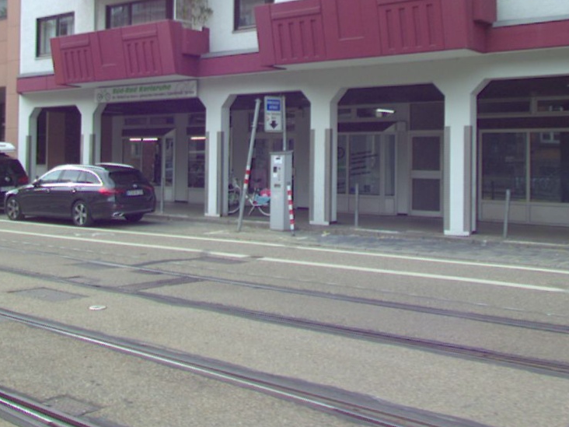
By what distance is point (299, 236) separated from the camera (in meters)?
16.2

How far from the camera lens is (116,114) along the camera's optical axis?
82.2 feet

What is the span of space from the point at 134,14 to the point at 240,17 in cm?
375

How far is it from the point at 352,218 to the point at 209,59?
202 inches

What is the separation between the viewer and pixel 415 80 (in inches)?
626

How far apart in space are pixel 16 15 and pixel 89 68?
19.3 feet

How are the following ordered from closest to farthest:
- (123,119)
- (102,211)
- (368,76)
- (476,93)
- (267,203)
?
(476,93)
(368,76)
(102,211)
(267,203)
(123,119)

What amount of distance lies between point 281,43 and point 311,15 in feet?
3.10

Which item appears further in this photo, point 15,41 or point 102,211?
point 15,41

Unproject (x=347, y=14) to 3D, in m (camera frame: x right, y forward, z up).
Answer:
(1.22, 15.11, 3.79)

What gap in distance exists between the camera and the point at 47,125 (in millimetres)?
29531

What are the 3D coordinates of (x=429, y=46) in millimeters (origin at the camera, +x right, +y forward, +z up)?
(2643, 14331, 2985)

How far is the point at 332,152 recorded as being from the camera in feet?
56.7

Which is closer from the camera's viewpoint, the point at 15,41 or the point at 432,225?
the point at 432,225

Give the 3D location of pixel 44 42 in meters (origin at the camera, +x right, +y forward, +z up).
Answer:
(-7.64, 23.75, 5.27)

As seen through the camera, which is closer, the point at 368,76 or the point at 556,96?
the point at 368,76

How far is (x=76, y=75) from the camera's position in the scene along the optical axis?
2026cm

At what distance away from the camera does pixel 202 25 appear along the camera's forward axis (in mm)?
19065

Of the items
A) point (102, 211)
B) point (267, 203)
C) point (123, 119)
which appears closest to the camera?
point (102, 211)

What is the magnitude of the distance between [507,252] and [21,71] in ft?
55.2

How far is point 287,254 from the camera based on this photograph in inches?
505

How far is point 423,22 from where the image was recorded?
46.8ft

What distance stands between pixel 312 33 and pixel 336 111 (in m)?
2.27
